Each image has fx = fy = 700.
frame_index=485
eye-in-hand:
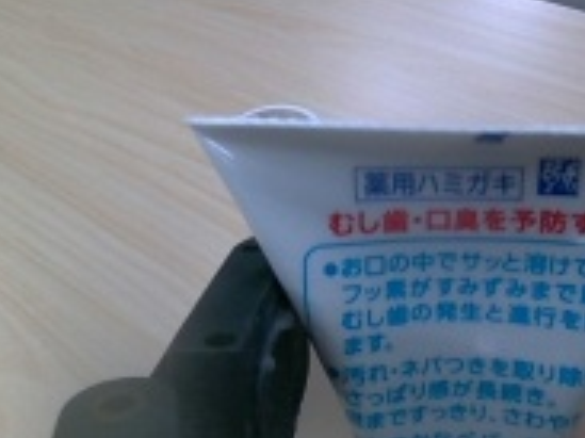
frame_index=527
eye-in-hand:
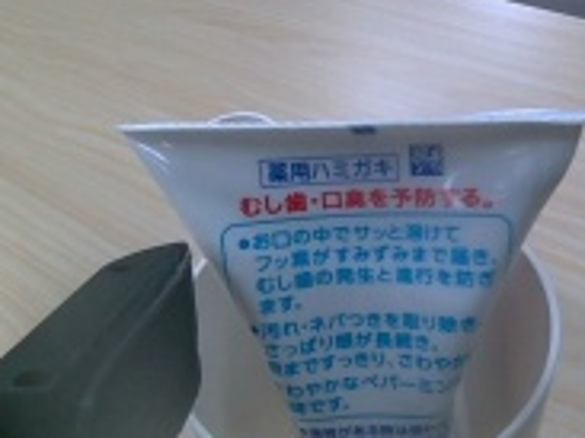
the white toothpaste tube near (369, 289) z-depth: 4 inches
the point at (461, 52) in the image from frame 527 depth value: 15 inches
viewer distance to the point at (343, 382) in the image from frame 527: 4 inches
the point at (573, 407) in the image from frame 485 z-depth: 3 inches
